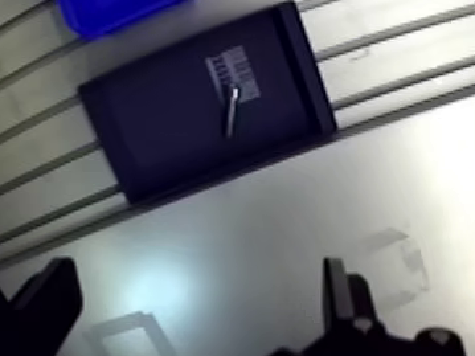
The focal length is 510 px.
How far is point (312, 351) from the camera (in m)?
0.11
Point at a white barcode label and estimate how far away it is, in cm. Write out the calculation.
Location: (230, 69)
Opposite edges: (223, 52), (242, 102)
Span in pixels = √((242 − 223)² + (102 − 52)²) = 53 px
Actual span ≈ 4.9 cm
Depth = focal length × actual span / span in pixels = 510 × 4.9 / 53 = 47.2 cm
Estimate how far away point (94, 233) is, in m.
0.49
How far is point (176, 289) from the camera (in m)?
0.53
